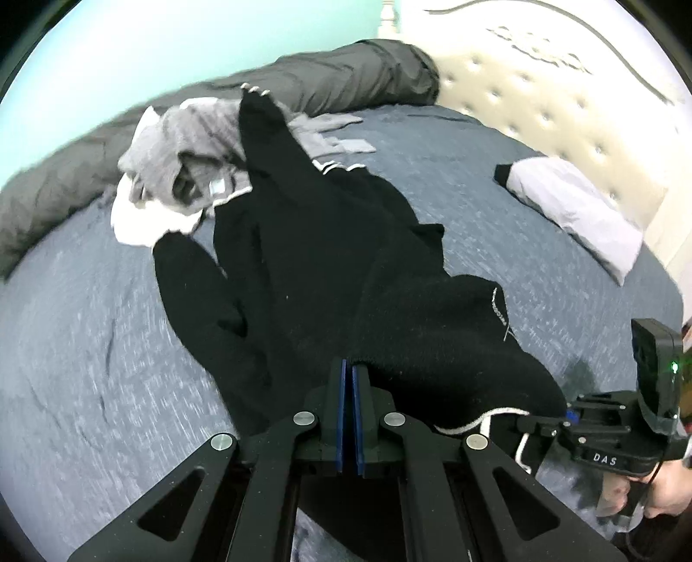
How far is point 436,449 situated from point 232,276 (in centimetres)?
28.8

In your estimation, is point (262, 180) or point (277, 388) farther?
point (262, 180)

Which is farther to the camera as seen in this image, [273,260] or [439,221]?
[439,221]

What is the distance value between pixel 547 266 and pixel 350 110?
768 mm

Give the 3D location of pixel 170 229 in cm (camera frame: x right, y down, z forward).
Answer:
(-29.6, -11.1, 36.4)

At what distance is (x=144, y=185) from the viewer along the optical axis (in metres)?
0.324

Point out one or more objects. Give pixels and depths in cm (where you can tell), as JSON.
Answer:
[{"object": "tufted cream headboard", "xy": [541, 95]}, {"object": "white garment", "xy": [139, 221], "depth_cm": 35.6}, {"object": "rolled dark grey duvet", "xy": [303, 87], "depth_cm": 61.5}, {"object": "black hoodie", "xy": [329, 268], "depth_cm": 24.5}, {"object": "lilac pillow", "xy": [575, 208]}]

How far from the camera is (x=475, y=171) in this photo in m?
0.520

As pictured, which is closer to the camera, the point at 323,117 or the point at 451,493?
the point at 451,493

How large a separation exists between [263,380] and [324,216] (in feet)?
0.615

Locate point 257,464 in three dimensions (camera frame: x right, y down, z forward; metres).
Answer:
(-0.024, 0.045, 0.057)

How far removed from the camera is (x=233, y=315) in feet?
0.839

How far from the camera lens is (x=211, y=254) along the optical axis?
1.118 ft

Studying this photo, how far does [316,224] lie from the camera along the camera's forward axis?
0.288m

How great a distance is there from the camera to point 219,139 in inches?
14.05

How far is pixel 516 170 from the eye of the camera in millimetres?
437

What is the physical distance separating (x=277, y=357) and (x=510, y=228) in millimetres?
427

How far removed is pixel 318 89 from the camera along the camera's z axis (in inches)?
24.93
